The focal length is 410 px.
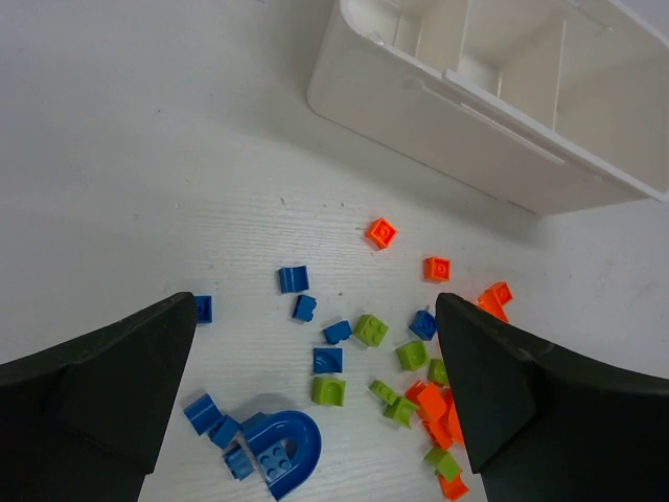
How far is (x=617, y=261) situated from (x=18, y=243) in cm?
47.9

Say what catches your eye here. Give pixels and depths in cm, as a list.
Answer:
- blue arch [303,432]: 23.9 cm

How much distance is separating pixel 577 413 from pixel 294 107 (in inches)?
10.45

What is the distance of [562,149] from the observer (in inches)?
9.82

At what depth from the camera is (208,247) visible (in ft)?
0.813

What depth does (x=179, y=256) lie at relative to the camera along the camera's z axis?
0.240 meters

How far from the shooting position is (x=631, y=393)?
0.053 metres

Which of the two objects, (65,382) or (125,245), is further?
(125,245)

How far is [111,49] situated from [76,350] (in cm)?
22.6

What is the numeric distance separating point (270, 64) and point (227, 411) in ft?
0.754

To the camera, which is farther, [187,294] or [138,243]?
[138,243]

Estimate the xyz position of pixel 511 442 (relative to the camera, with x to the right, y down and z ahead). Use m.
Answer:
(0.038, 0.040, 0.088)

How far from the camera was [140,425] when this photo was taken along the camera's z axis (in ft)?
0.348

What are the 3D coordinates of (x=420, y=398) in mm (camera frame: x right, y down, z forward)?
(56, 94, 271)

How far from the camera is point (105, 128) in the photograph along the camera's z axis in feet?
0.772

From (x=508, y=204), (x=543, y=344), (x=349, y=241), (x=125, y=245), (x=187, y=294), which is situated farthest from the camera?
(x=508, y=204)

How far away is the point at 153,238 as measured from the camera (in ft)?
0.775

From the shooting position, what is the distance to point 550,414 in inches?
2.84
